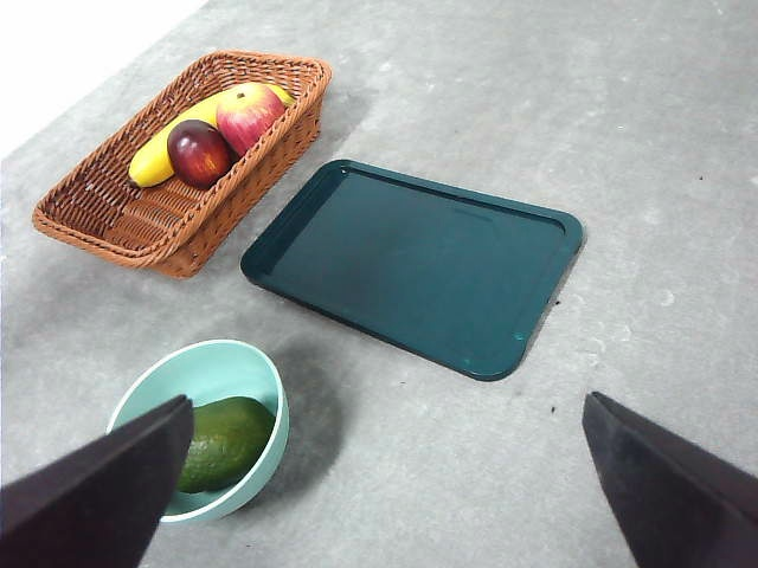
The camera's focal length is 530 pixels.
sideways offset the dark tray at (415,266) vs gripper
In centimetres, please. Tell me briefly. My estimate is 2 centimetres to the right.
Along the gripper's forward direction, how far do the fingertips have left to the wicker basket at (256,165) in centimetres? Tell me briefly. Looks like 41 centimetres.
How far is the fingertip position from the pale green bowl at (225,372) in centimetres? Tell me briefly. Approximately 29 centimetres.
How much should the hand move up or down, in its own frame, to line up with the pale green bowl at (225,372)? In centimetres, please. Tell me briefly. The gripper should go 13 centimetres down.
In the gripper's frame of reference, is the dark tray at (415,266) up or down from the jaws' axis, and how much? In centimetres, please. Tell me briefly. Move the gripper 8 centimetres down.
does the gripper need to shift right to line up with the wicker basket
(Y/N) N
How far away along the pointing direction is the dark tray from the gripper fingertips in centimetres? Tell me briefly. 31 centimetres from the fingertips.
